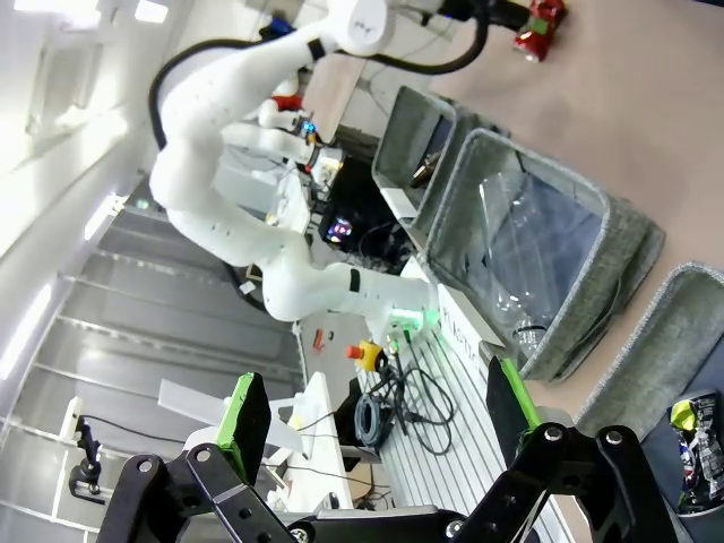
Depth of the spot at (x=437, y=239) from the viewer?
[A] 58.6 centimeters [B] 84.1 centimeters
A
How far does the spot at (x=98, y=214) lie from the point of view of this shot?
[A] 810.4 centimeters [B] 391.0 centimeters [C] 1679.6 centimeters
B
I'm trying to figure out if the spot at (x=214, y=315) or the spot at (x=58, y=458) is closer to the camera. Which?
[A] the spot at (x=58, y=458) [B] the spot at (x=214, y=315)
A
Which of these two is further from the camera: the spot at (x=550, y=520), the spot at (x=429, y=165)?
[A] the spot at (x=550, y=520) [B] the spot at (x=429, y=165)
B
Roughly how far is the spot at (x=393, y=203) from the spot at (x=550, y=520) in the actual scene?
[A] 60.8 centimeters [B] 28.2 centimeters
A
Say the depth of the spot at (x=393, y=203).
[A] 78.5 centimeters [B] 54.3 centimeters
A
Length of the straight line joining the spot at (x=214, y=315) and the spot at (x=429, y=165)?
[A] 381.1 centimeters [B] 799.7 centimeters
A
